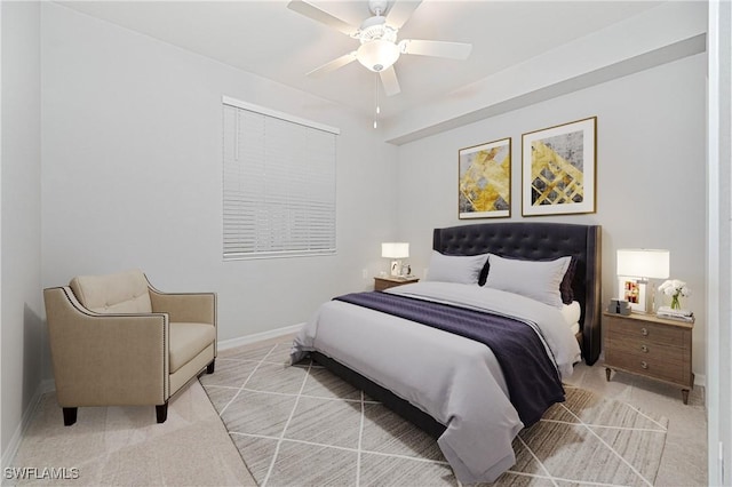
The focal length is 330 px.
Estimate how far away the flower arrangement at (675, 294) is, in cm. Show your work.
Edge pixels: (658, 290), (689, 290)
Actual size ≈ 23.1 cm
Apparent size = 689 - 658 = 31 px
Distance = focal length × actual size / apparent size = 330 × 23.1 / 31 = 245.9 cm
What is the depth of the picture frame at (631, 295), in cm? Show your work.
Edge pixels: (633, 277), (633, 311)
Actual size ≈ 27.7 cm
Apparent size = 311 - 277 = 34 px
Distance = focal length × actual size / apparent size = 330 × 27.7 / 34 = 268.9 cm
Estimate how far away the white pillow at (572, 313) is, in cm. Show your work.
Edge pixels: (573, 300), (573, 325)
Actual size ≈ 20.7 cm
Apparent size = 325 - 300 = 25 px
Distance = focal length × actual size / apparent size = 330 × 20.7 / 25 = 273.2 cm
